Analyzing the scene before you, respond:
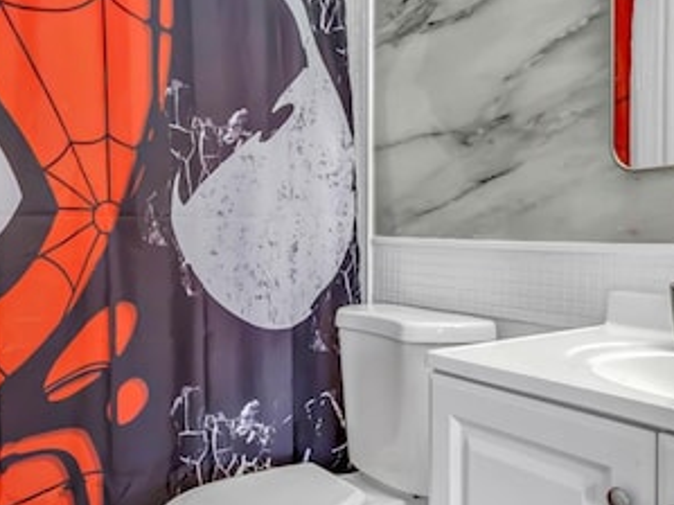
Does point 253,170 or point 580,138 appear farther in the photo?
point 253,170

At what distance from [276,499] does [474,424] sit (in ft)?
2.18

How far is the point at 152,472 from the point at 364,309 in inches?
24.5

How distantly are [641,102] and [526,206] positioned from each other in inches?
13.3

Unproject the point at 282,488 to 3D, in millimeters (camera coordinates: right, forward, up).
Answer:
(-115, 1503, -522)

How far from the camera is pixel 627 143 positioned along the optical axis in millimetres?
1257

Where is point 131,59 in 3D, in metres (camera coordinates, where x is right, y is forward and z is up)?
(-0.46, 1.61, 0.43)

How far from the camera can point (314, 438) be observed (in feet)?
6.04

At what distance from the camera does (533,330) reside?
4.77ft

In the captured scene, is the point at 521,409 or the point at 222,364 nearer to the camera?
the point at 521,409

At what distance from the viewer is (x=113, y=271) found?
1.59 metres

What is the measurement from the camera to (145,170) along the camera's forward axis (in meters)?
1.63

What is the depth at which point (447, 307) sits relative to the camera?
5.55ft

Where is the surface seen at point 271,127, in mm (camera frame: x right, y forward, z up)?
(-161, 1797, 319)

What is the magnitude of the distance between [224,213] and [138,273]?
10.0 inches

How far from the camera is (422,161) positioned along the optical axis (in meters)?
1.79

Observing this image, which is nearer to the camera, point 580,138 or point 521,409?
point 521,409

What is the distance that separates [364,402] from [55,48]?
3.36ft

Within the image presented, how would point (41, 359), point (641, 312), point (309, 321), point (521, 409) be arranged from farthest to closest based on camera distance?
1. point (309, 321)
2. point (41, 359)
3. point (641, 312)
4. point (521, 409)

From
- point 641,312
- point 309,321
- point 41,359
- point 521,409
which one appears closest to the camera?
point 521,409

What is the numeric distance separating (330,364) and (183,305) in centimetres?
44

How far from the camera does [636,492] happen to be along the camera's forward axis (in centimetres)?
71

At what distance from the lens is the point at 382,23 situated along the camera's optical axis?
1945mm
